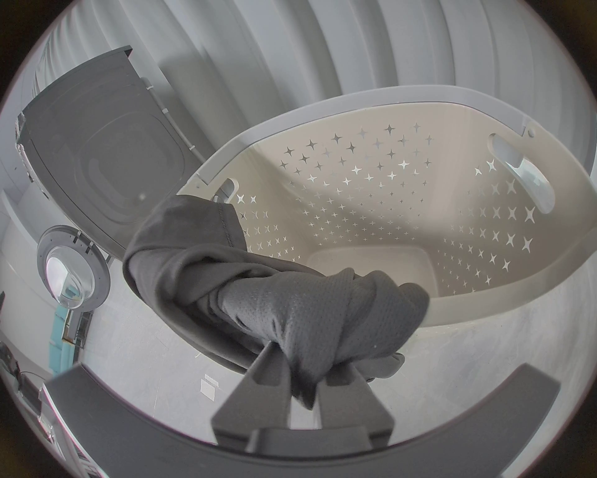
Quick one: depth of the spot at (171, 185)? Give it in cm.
37.4
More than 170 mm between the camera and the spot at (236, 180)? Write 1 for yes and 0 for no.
1
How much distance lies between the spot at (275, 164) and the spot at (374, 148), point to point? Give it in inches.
6.7
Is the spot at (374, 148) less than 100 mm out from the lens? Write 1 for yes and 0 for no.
0
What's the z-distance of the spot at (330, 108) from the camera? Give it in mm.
187
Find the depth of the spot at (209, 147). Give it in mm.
538
